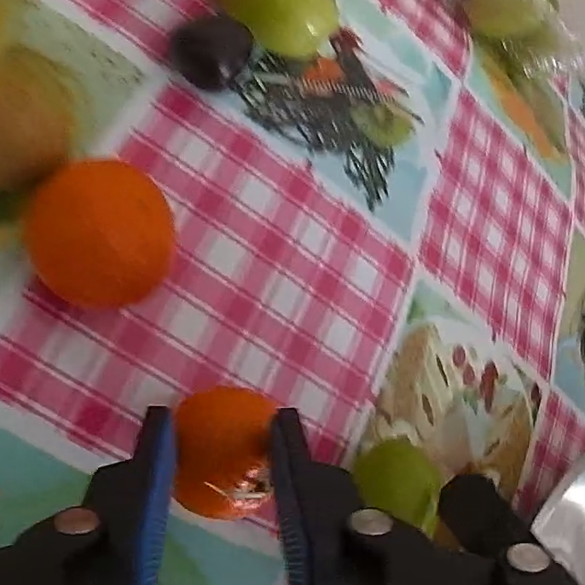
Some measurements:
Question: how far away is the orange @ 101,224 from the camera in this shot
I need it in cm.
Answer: 12.5 centimeters.

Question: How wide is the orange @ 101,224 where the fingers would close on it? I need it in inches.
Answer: 1.6 inches.

